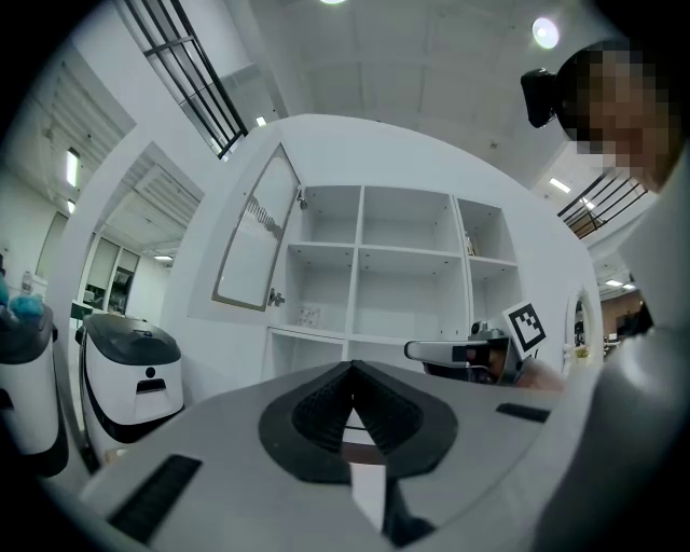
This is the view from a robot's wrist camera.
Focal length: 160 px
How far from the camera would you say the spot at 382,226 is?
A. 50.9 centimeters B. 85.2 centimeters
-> B. 85.2 centimeters
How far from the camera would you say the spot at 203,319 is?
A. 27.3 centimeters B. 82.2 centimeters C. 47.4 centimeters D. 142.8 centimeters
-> A. 27.3 centimeters
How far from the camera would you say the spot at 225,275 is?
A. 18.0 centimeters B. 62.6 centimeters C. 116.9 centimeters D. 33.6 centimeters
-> D. 33.6 centimeters
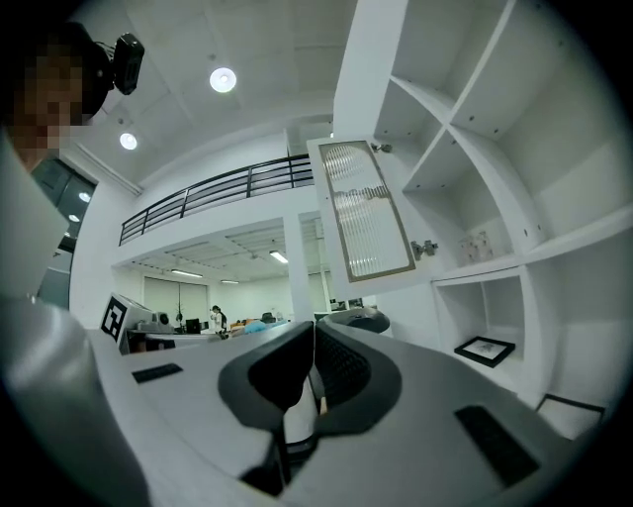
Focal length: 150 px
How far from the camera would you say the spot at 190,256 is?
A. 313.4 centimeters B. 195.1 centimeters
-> A. 313.4 centimeters
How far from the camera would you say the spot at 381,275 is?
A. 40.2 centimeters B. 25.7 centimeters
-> A. 40.2 centimeters
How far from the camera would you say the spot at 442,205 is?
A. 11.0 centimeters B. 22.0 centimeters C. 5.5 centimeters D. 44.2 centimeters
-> D. 44.2 centimeters
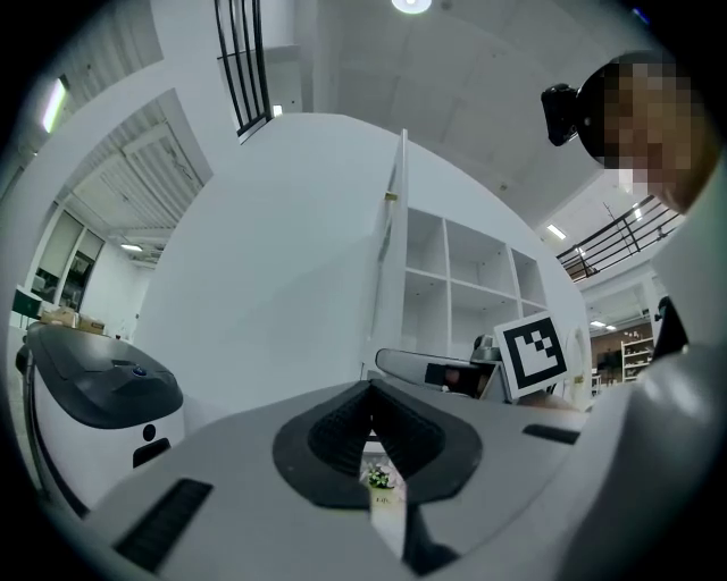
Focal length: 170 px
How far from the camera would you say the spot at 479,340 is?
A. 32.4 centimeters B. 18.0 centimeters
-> B. 18.0 centimeters
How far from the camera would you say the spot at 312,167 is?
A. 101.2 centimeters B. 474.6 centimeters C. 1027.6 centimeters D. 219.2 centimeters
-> A. 101.2 centimeters
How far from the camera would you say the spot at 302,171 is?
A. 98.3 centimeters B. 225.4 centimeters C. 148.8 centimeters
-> A. 98.3 centimeters
